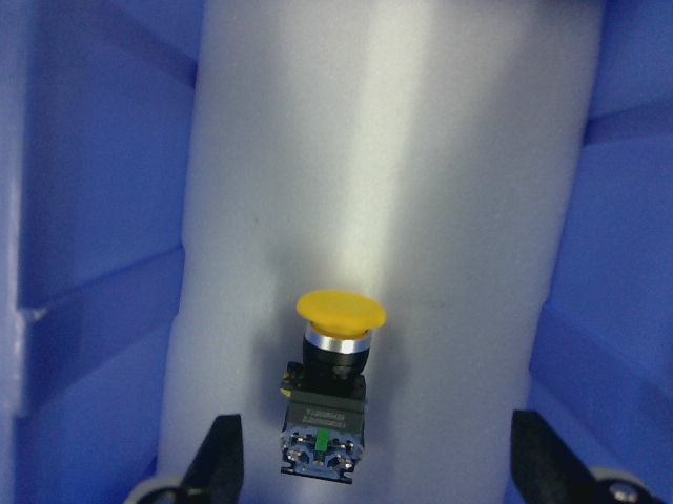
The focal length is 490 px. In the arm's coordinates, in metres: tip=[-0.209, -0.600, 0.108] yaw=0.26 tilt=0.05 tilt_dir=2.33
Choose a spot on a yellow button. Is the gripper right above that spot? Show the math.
Yellow button: pixel (344, 315)
Spot straight below the gripper: (368, 369)
Gap right in the image ≈ -0.011 m
Gap up in the image ≈ 0.026 m
Image right, in the arm's axes = (cos(yaw), sin(yaw)) = (cos(0.26), sin(0.26)) = (0.966, 0.257)
Image up, in the arm's axes = (-sin(yaw), cos(yaw)) = (-0.257, 0.966)
Move = gap right × image right + gap up × image up = -0.011 × (0.966, 0.257) + 0.026 × (-0.257, 0.966) = (-0.017, 0.022) m
New position = tip + move = (-0.209, -0.600) + (-0.017, 0.022) = (-0.226, -0.578) m
Length of the move = √((-0.017)² + 0.022²) = 0.028 m
Lined up (within 0.02 m)? 0.028 ≥ 0.02, so no
